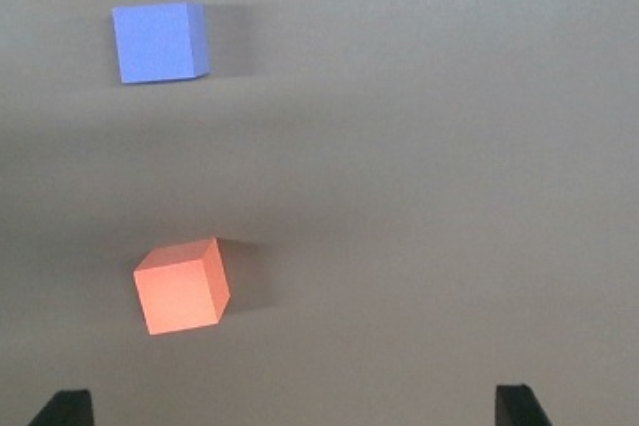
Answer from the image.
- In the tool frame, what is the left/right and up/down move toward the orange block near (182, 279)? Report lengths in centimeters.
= 12.0 left, then 9.7 down
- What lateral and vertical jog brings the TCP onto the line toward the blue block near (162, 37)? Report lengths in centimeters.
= 12.5 left, then 10.4 up
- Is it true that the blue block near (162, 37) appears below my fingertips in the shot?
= no
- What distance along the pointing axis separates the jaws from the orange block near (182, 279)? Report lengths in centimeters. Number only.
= 40.8
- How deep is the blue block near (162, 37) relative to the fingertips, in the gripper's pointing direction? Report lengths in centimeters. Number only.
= 38.5
